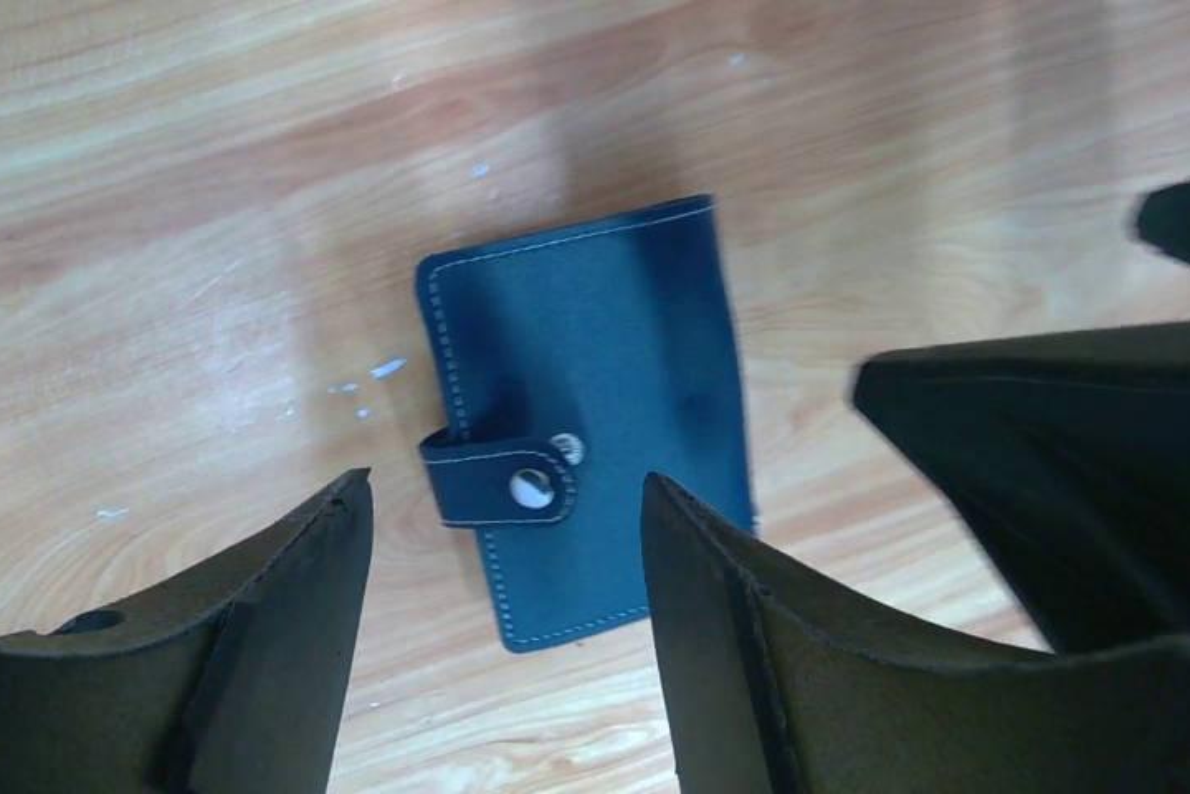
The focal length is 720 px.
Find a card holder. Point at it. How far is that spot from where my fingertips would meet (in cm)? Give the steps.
Where the fingertips would meet: at (505, 488), depth ≈ 14.9 cm
Card holder: at (579, 321), depth ≈ 16.8 cm
Ahead = object depth − fingertip depth = 16.8 − 14.9 = 1.9 cm
Right of the fingertips ≈ 1.7 cm
Down from the fingertips ≈ -3.7 cm
Straight-line distance = √(ahead² + right² + down²) = √(1.9² + 1.7² + (-3.7)²) = 4.5 cm
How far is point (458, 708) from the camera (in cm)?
21.2
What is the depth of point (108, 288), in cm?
16.6
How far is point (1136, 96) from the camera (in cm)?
19.5
